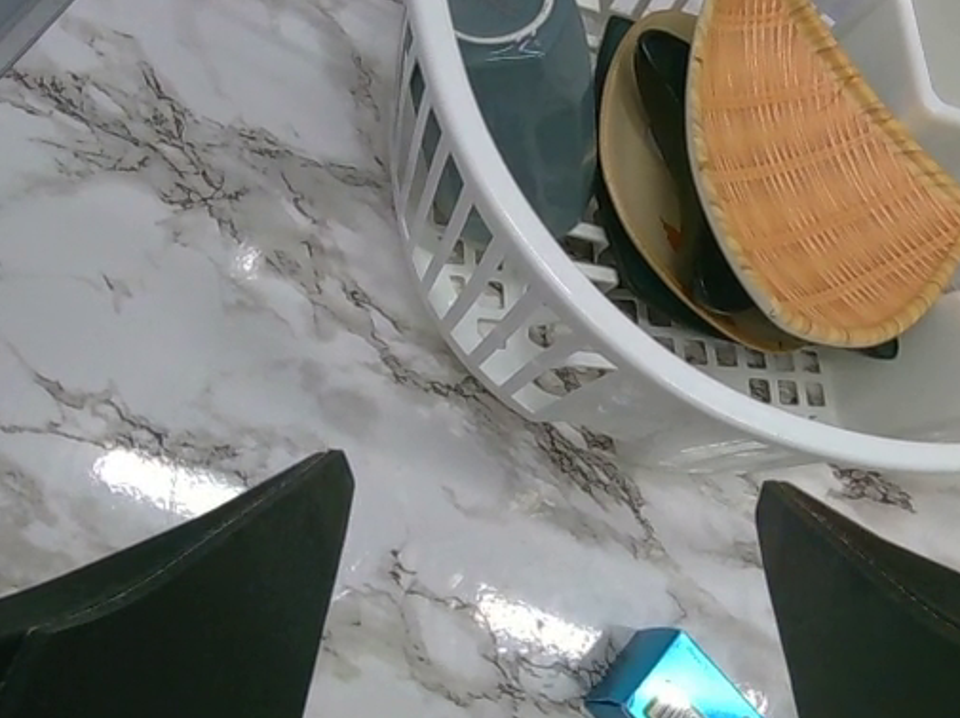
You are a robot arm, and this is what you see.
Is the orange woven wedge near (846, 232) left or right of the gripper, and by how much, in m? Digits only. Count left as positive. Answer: -0.16
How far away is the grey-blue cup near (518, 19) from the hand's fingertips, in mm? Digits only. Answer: 205
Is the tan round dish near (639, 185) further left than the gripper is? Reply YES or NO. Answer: NO
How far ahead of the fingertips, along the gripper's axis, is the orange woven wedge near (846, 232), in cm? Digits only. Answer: 27
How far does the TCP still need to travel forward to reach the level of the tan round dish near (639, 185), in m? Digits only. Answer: 0.26
